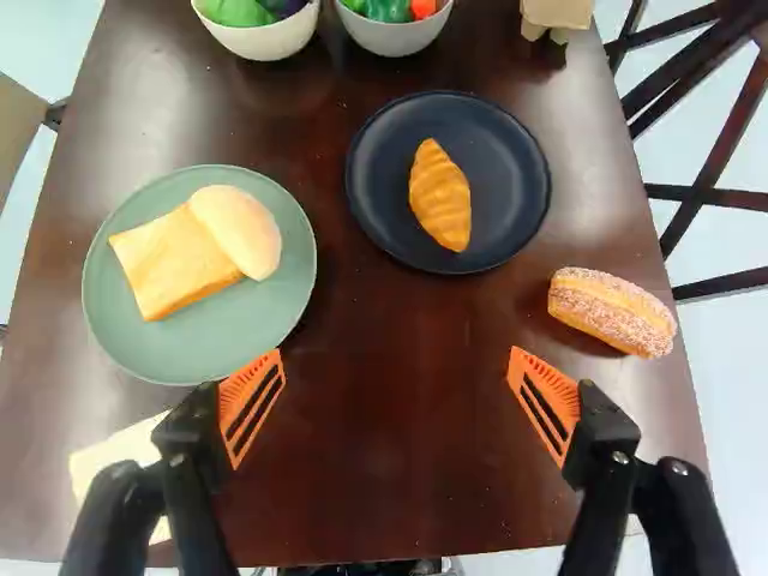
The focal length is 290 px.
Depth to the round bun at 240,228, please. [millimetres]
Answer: 289
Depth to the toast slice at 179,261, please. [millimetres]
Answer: 314
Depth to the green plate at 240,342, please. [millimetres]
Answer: 314
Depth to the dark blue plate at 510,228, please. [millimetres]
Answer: 358
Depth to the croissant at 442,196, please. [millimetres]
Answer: 319
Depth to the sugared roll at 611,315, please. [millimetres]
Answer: 286
